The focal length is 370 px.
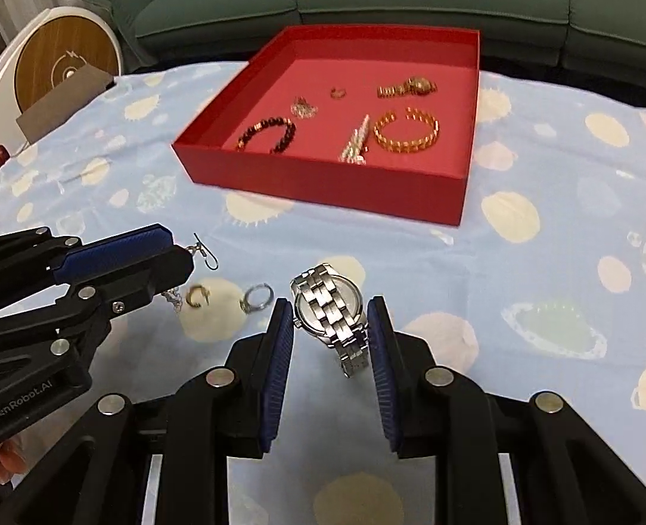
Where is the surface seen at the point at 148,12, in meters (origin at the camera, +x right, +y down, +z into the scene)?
(-0.649, -0.881, 0.993)

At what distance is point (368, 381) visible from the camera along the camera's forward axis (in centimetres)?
20.2

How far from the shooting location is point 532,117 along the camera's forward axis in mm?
290

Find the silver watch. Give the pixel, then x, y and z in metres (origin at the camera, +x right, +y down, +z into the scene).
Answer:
[329,311], at (0.002, 0.017, 0.123)

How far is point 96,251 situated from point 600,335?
274 mm

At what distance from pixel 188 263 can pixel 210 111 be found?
224 millimetres

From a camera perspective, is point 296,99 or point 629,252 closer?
point 629,252

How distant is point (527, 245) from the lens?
0.224m

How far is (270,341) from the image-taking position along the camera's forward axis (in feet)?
0.313

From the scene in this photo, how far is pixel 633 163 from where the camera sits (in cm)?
23.6

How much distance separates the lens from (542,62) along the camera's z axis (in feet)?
2.351

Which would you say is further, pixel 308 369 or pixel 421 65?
pixel 421 65

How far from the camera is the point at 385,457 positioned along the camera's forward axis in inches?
6.92

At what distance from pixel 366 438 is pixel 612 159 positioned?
30.4cm

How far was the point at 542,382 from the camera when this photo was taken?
0.575 ft

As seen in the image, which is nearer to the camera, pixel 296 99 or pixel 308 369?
pixel 308 369

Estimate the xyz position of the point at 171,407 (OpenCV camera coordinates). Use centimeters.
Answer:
(-3.2, 3.2, 6.9)

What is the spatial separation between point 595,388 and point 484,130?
0.234 meters
